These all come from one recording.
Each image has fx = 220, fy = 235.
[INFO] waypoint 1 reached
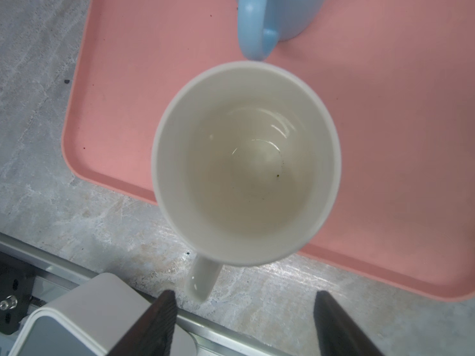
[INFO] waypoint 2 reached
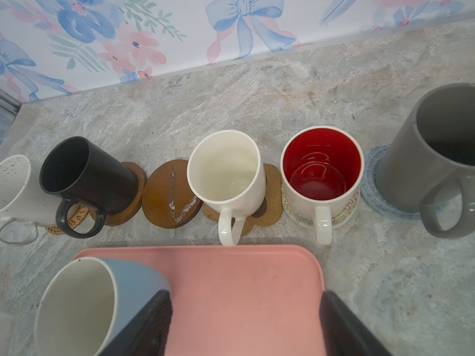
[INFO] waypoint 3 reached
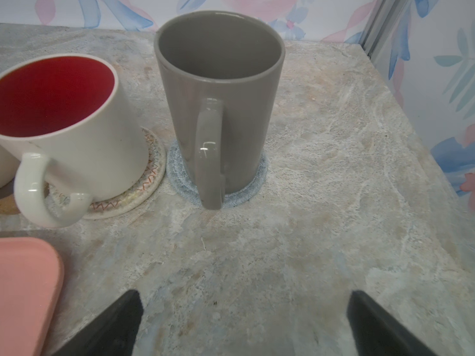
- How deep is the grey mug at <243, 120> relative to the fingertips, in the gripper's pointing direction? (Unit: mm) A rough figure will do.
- around 78 millimetres
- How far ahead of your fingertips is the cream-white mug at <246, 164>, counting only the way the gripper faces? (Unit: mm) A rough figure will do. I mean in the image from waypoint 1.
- around 116 millimetres
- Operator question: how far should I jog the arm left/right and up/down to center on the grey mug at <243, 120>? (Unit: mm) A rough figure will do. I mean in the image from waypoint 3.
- left by 4 millimetres; up by 57 millimetres
